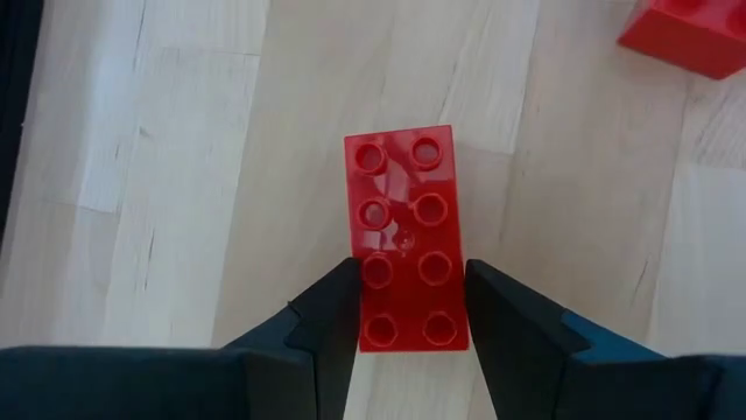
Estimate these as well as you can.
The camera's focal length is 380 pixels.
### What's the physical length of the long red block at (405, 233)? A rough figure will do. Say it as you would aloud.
six centimetres

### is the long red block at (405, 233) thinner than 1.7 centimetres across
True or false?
false

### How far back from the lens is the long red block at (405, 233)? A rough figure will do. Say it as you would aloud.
ten centimetres

